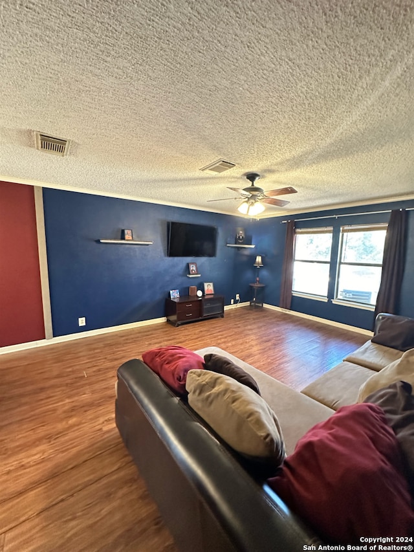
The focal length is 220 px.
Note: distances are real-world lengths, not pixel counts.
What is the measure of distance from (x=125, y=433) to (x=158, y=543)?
0.59 m

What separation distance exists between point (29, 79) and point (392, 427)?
2.40 metres

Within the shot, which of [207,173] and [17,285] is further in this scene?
[17,285]

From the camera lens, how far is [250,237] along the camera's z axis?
227 inches

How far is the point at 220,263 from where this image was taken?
535 centimetres

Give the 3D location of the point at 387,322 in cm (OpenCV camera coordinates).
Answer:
(204, 53, 254)

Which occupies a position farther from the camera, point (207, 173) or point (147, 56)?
point (207, 173)

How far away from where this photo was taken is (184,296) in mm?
4754

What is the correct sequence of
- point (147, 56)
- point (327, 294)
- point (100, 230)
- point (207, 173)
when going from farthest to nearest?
point (327, 294)
point (100, 230)
point (207, 173)
point (147, 56)

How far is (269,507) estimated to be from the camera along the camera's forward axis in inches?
25.9

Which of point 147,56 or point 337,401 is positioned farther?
point 337,401

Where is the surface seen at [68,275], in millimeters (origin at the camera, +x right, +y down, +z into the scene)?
(-2145, -10, 3471)

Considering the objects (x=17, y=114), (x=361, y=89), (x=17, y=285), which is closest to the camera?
(x=361, y=89)

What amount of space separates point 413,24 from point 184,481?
2.00 meters

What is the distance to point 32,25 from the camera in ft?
3.02

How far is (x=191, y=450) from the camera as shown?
86cm

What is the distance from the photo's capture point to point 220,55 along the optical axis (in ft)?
3.43

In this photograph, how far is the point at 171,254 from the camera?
14.6ft

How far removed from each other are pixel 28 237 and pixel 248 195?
3.06 meters

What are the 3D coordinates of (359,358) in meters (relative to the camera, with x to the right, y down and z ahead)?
(1.48, 0.81, 2.19)

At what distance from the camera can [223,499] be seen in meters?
0.69

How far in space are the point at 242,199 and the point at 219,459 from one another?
368 centimetres

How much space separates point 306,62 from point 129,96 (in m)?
0.98
